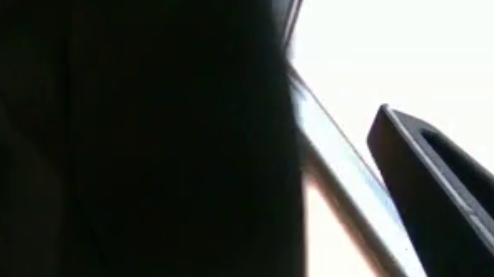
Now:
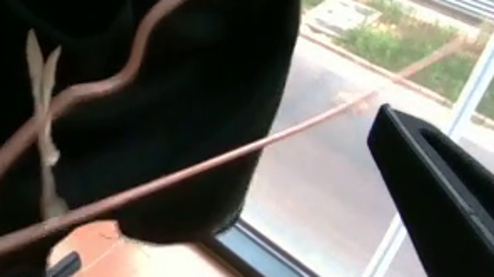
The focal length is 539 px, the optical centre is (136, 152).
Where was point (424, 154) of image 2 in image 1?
on the gripper
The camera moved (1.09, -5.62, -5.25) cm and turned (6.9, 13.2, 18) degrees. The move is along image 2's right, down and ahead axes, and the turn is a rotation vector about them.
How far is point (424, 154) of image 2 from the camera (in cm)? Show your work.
In image 1: it moves with the camera, so can't triangulate
Depth ≈ 12.1 cm
